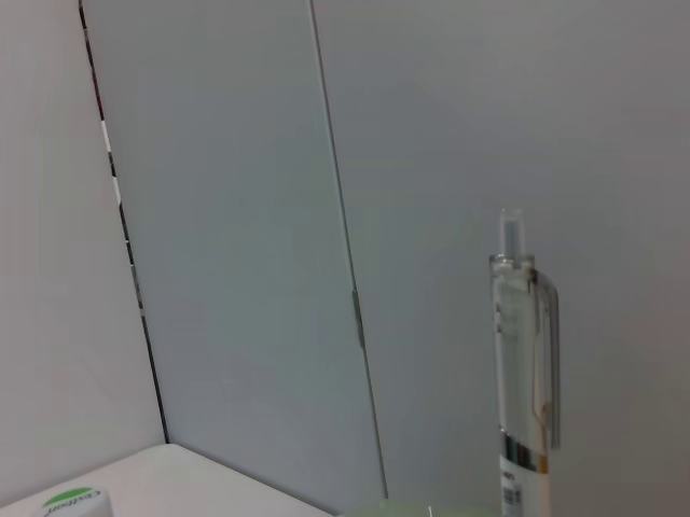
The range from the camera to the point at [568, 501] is 0.393 m.
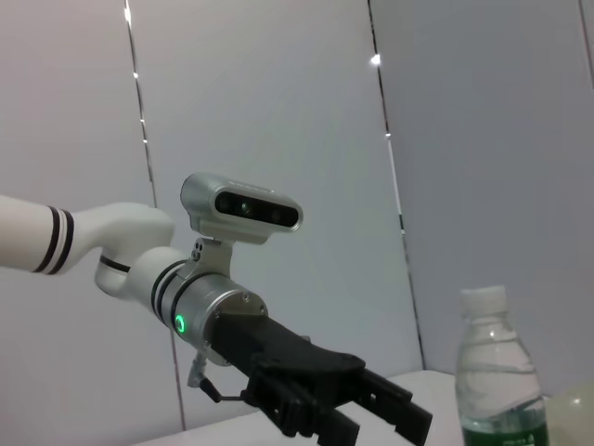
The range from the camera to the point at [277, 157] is 0.890 m.
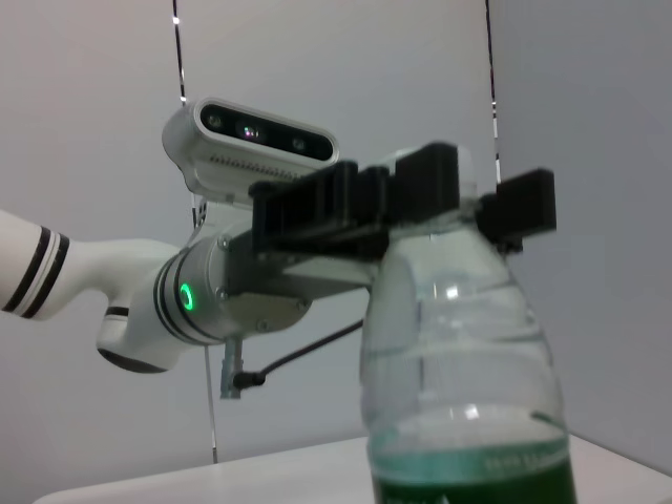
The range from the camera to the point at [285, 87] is 0.779 m.
